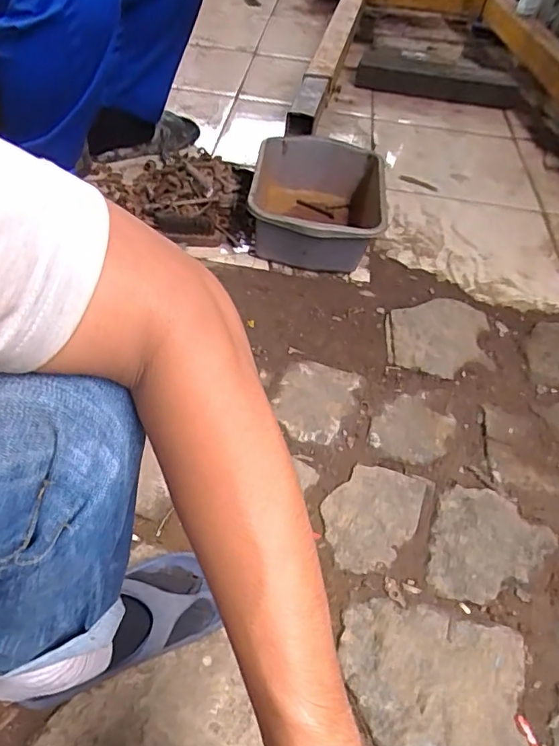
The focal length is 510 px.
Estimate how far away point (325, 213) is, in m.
1.031
